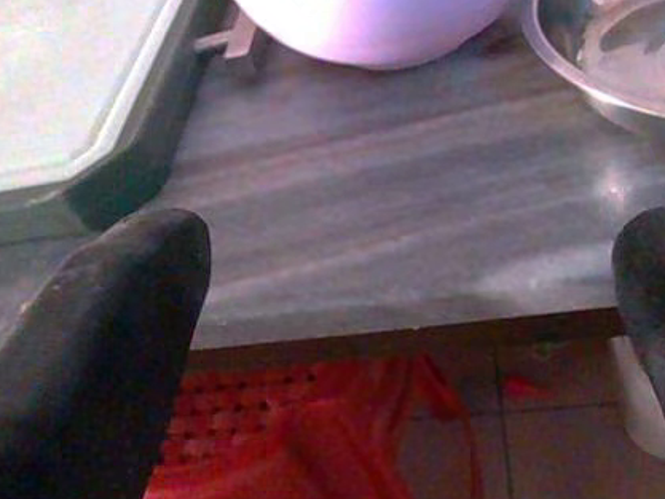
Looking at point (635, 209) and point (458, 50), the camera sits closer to point (635, 209).
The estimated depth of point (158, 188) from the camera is 24.3 centimeters.
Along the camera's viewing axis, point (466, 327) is 18.6 centimeters out.
